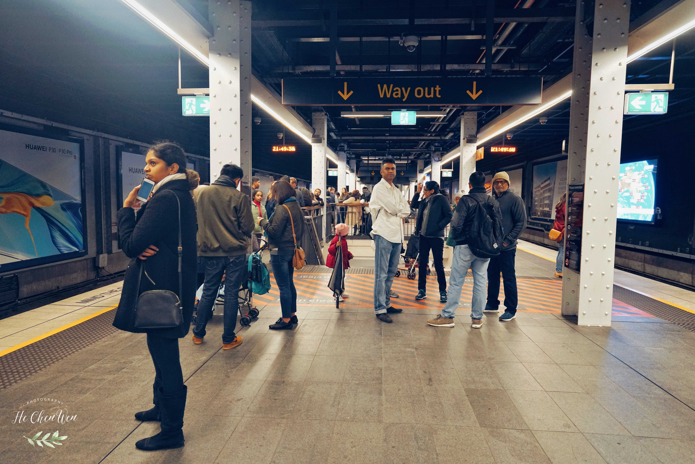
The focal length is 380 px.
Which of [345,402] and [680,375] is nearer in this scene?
[345,402]

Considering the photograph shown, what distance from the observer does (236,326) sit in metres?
4.47

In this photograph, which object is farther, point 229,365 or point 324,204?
point 324,204

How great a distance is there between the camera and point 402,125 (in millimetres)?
11484

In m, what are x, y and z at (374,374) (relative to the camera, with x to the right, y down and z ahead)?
(0.24, 1.22, 3.29)

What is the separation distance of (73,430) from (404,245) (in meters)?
9.88

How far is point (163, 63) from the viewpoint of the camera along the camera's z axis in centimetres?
702

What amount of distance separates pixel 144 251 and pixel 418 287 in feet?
14.6

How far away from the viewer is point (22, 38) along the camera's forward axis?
5551mm

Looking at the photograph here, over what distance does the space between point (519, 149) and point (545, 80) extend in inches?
385

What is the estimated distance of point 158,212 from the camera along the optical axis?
2.10m

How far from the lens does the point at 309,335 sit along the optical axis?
14.0 ft

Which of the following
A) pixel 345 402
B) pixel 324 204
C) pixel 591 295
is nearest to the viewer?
pixel 345 402

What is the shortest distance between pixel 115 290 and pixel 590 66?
7.98 meters

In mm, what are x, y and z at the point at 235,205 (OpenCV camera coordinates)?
(-1116, -261, 3801)

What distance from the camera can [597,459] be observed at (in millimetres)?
2203

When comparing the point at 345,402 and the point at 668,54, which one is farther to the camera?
the point at 668,54

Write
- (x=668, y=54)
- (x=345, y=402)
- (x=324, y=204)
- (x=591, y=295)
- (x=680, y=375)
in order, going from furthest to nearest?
(x=324, y=204), (x=668, y=54), (x=591, y=295), (x=680, y=375), (x=345, y=402)

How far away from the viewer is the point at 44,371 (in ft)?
10.8

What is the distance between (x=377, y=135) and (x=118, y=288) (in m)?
12.9

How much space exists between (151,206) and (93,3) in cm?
430

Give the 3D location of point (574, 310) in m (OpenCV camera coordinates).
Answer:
(3.01, 1.04, 5.07)

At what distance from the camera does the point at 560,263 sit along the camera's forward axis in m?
7.68
